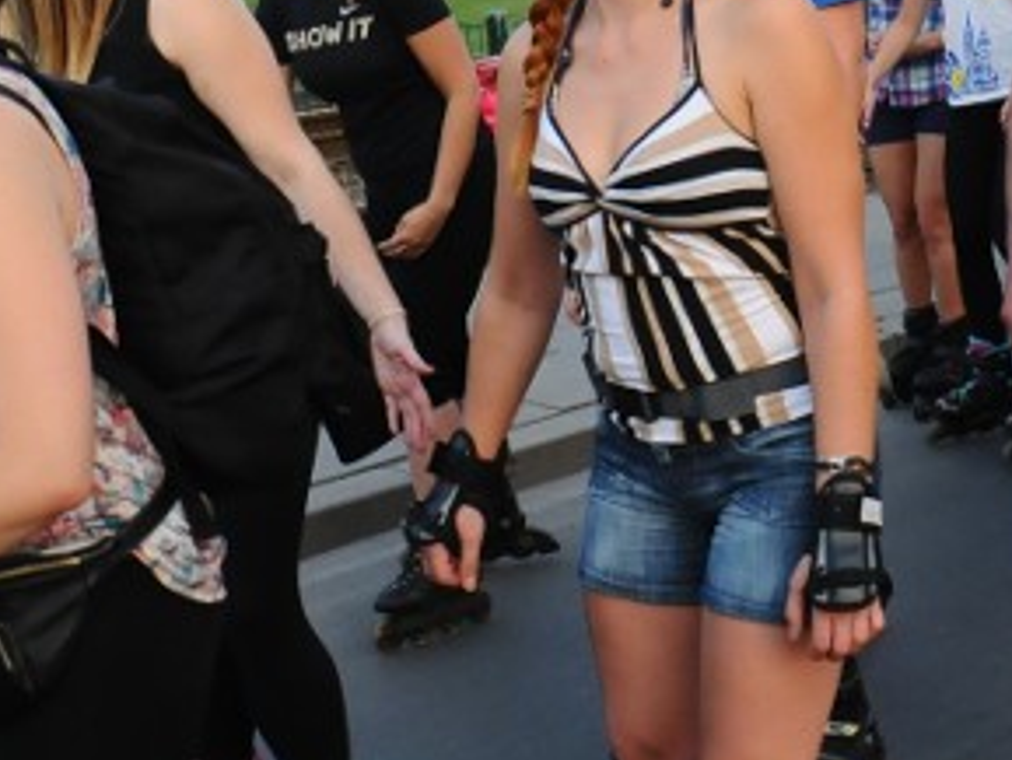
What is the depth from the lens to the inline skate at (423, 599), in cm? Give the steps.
Opposite edges: (373, 602), (490, 602)
Physical span parallel to the image plane ~ 30.5 cm
Span in the image = 490 - 373 = 117 px
Focal length ~ 2310 px
Distance from the camera = focal length * physical span / span in the image = 2310 * 30.5 / 117 = 602.2 cm
